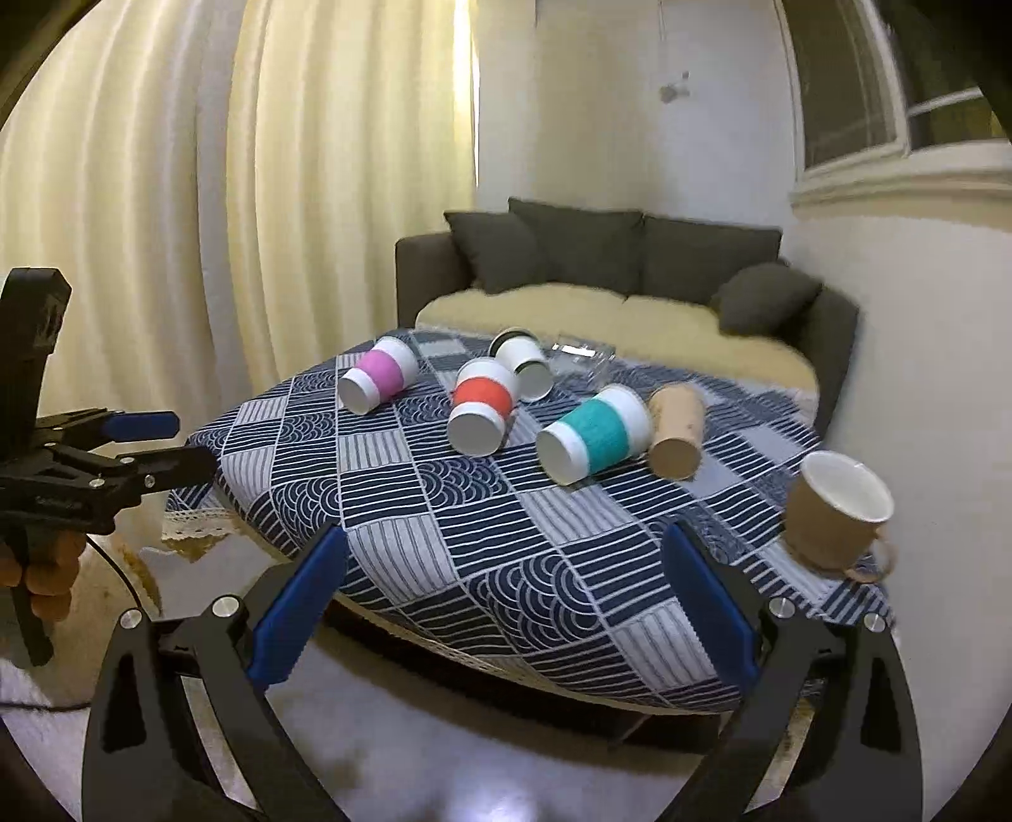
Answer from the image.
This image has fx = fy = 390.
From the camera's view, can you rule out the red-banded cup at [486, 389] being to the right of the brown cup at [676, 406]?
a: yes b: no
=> a
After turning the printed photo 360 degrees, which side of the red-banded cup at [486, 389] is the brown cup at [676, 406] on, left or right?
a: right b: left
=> a
